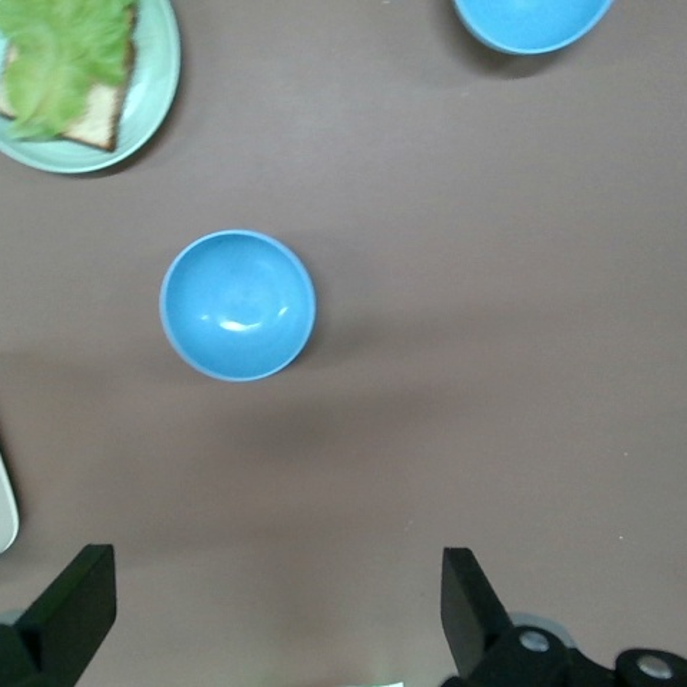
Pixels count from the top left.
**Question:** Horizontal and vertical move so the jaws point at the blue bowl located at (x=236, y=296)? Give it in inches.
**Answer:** Left by 2.6 in and up by 3.2 in

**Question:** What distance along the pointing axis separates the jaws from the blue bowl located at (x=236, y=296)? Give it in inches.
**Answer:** About 14.5 in

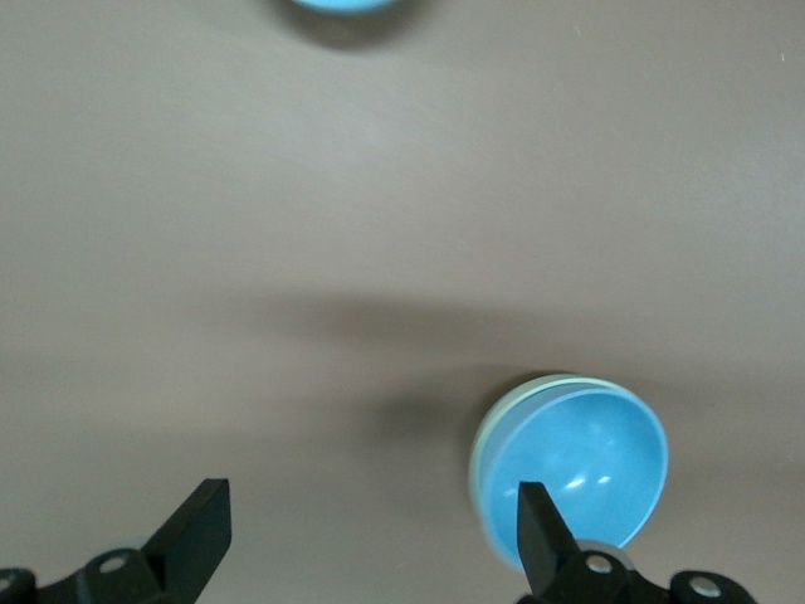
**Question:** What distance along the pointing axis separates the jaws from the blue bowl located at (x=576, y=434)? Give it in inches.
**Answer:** About 7.5 in

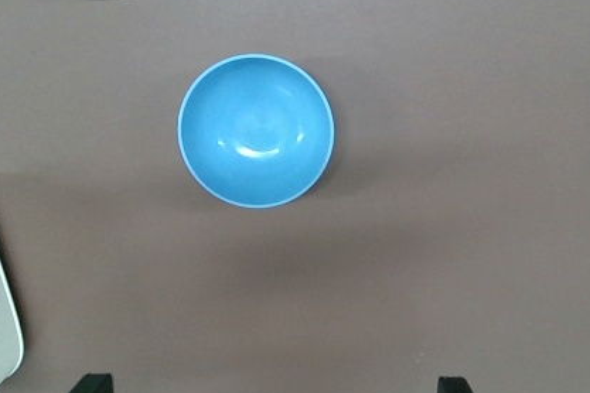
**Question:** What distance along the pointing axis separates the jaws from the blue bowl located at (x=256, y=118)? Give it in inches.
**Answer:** About 13.9 in

